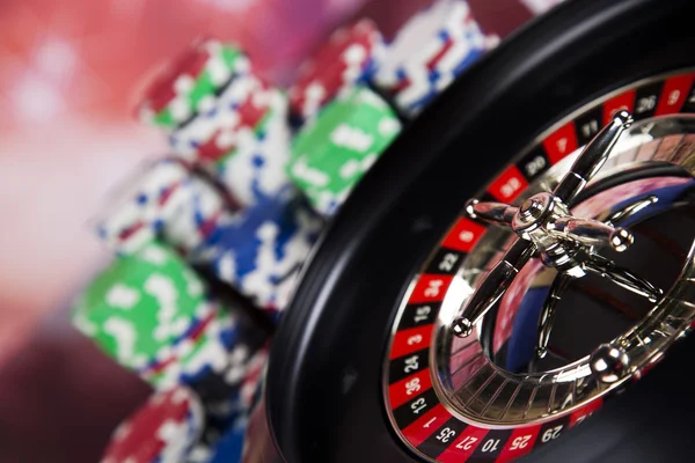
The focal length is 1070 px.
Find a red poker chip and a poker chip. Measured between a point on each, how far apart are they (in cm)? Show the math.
Red poker chip: at (334, 65), depth ~ 35.4 cm
Poker chip: at (140, 306), depth ~ 33.5 cm
Offset in the image plane ~ 9.9 cm
Depth offset = 35.4 - 33.5 = 1.9 cm
Straight-line distance = sqrt(offset in the image plane**2 + depth offset**2) = sqrt(9.9**2 + 1.9**2) = 10.1 cm
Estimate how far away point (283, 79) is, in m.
0.379
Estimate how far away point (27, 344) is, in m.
0.346
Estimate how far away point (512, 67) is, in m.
0.204
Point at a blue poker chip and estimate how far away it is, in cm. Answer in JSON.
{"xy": [264, 247], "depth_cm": 34.1}
